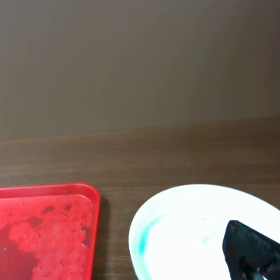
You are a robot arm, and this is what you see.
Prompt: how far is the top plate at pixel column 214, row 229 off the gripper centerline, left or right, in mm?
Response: 136 right

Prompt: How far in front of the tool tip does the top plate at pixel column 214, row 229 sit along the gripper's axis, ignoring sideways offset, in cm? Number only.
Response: 16.3

